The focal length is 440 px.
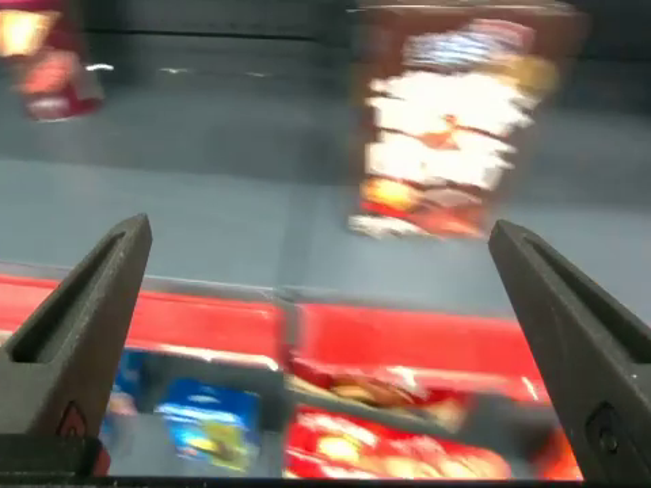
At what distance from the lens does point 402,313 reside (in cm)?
27.6

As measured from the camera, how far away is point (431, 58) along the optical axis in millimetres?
248

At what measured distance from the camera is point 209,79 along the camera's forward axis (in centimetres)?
46.9

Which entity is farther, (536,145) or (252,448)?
(252,448)

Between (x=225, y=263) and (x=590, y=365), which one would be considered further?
(x=225, y=263)

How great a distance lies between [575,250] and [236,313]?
0.24 metres

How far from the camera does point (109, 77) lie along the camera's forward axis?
18.30 inches

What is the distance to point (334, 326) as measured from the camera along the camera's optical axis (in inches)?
11.09

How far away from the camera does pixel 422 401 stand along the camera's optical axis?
0.53 meters

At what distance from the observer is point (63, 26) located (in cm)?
38.6

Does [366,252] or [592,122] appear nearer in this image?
[366,252]

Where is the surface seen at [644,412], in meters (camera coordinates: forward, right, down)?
(0.072, 0.049, 0.026)

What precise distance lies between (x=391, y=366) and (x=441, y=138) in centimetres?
14.9

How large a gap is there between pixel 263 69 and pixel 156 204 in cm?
22.7

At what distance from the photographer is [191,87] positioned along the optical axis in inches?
18.05

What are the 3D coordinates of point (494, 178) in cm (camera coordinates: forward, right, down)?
(28.7, 10.6, -4.1)

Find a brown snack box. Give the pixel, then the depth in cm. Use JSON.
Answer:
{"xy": [457, 122], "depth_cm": 26.9}

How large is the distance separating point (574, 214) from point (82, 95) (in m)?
0.45
